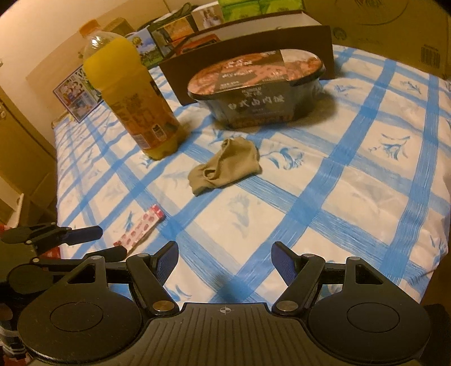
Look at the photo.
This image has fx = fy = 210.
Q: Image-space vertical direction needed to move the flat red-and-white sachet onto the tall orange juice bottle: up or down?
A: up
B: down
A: A
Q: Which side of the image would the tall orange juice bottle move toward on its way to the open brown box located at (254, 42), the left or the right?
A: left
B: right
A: B
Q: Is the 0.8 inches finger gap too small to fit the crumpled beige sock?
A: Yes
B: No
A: A
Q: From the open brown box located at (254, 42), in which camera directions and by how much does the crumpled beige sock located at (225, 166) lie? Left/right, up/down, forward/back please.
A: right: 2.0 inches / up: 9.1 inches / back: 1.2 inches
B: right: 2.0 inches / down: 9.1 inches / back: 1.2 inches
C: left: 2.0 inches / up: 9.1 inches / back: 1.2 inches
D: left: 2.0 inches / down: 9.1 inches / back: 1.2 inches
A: D
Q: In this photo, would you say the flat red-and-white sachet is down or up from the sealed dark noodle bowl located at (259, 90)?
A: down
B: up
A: A
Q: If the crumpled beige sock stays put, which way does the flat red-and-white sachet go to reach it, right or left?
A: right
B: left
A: A
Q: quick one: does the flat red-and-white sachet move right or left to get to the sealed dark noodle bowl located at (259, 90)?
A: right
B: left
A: A
